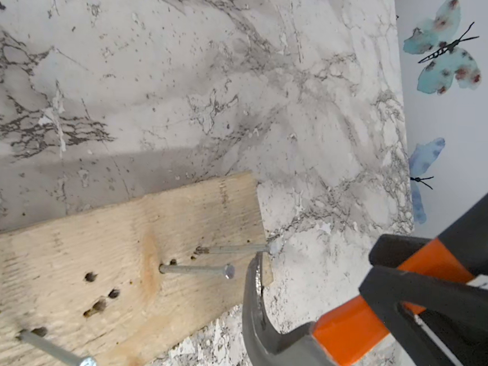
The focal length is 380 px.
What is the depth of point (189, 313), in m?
0.218
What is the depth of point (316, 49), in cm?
43.4
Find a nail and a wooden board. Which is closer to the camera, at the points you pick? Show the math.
Nail: pixel (223, 270), depth ~ 19.4 cm
Wooden board: pixel (2, 284), depth ~ 15.1 cm
Comparison: 15.1 < 19.4
Closer to the camera: wooden board
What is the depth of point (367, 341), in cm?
17.0
